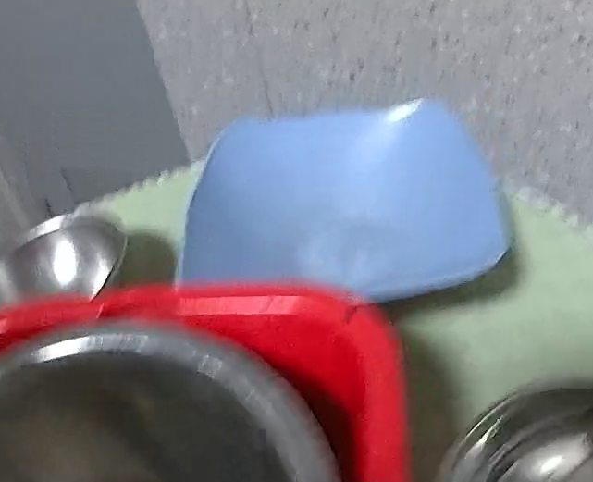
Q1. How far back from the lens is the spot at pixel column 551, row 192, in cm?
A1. 83.8 centimeters

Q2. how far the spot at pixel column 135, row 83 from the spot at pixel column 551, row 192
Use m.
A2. 0.867 meters

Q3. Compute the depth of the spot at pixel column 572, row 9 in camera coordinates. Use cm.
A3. 64.1 centimeters

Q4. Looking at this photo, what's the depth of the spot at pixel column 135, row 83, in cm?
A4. 119.2 centimeters

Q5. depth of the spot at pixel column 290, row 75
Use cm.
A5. 93.8 centimeters

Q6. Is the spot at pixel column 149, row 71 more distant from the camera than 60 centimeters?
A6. yes

